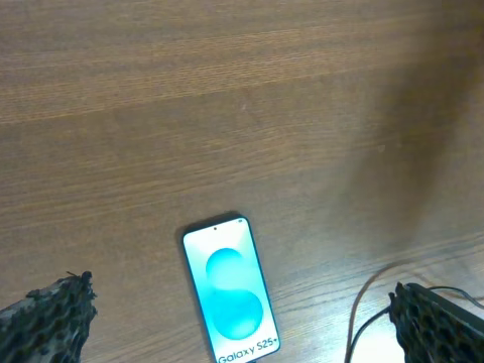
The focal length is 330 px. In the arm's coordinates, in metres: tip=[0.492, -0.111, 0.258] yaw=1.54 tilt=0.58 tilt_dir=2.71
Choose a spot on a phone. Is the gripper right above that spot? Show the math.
Phone: at (222, 257)
Going straight down, the gripper lands at: (185, 229)
Offset right in the image ≈ 0.038 m
Offset up in the image ≈ -0.030 m
Image right, in the arm's axes = (cos(yaw), sin(yaw)) = (cos(1.54), sin(1.54)) = (0.031, 1.000)
Image up, in the arm's axes = (-sin(yaw), cos(yaw)) = (-1.000, 0.031)
Move = offset right · image right + offset up · image up = 0.038 · (0.031, 1.000) + (-0.030) · (-1.000, 0.031) = (0.031, 0.037) m
New position = tip + move = (0.492, -0.111) + (0.031, 0.037) = (0.523, -0.074) m
Length of the move = √(0.031² + 0.037²) = 0.048 m
Lined up (within 0.02 m)? 0.048 ≥ 0.02, so no
